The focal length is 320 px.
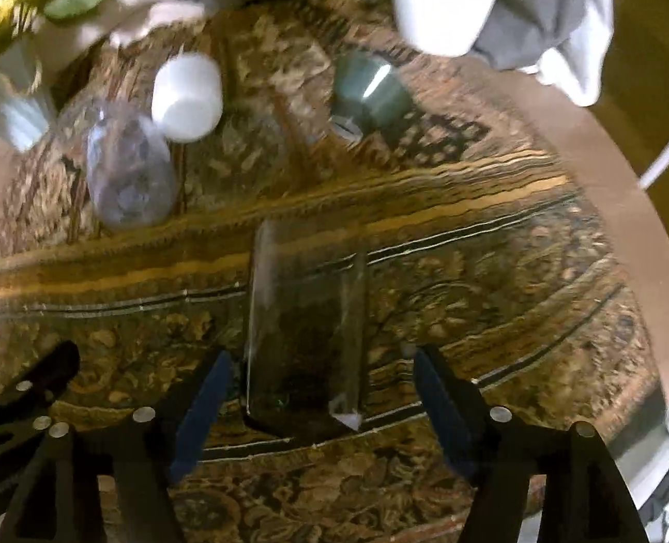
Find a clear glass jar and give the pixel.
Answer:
(130,170)

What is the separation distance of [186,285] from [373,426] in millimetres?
150

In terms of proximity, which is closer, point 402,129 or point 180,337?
point 180,337

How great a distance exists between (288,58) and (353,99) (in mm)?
173

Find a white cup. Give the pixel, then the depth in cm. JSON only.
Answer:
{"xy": [187, 96], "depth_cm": 21.3}

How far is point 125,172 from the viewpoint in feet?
0.54

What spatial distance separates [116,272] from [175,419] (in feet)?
0.61

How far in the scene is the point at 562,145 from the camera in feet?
0.89

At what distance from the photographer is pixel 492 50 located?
1.045ft

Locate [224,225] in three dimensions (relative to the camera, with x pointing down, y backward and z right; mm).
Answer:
(-33, -219, -79)

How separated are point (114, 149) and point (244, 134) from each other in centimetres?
12.3

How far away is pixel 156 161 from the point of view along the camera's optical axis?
182 mm

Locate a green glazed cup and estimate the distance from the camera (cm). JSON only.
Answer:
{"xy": [365, 90], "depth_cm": 21.8}

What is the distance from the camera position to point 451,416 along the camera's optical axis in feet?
0.26

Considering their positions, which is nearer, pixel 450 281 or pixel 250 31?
pixel 450 281

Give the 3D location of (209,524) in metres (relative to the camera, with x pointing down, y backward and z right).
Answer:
(0.153, -0.135, -0.072)

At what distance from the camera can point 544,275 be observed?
20.4 cm

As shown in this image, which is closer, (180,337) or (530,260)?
(180,337)

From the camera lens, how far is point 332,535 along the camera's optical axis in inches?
5.38

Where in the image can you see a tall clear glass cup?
(306,325)

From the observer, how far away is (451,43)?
317mm
